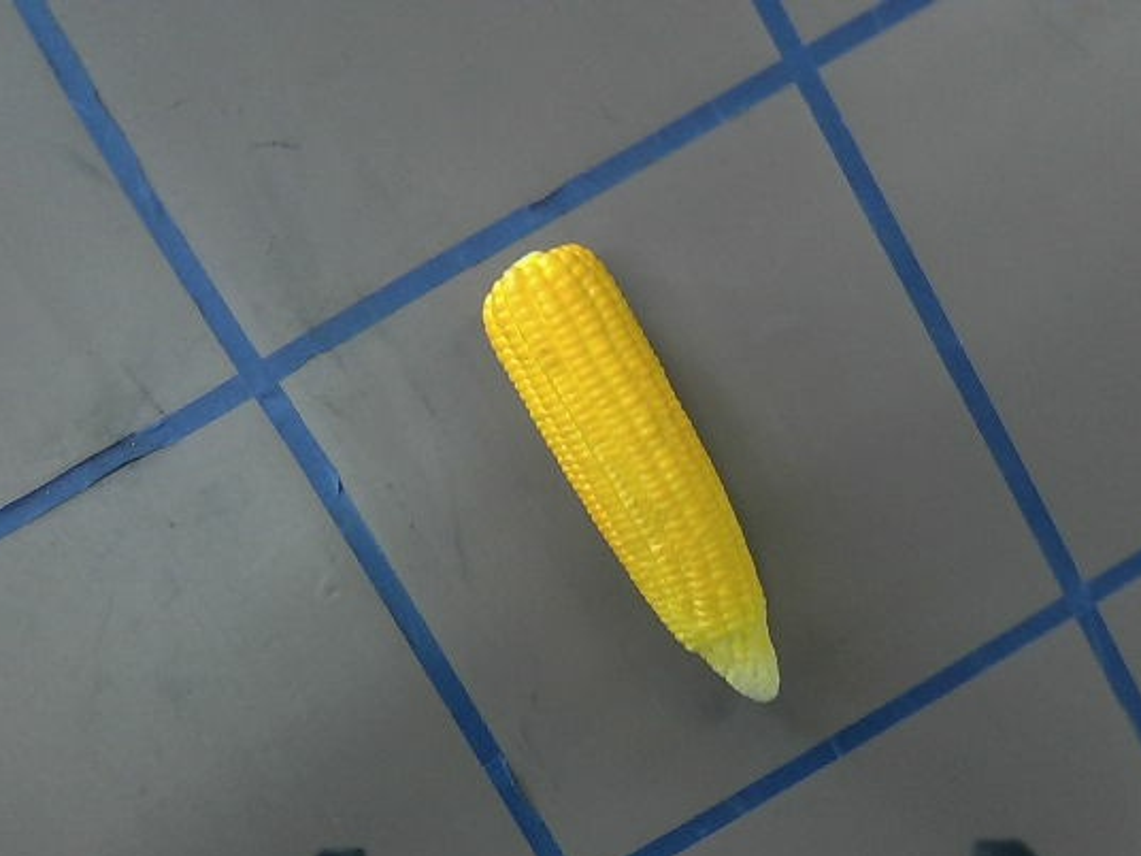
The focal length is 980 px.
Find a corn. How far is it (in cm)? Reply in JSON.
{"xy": [567, 339], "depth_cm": 33.6}
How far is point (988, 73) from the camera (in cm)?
38.6
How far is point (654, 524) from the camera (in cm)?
34.8
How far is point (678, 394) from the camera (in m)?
0.388
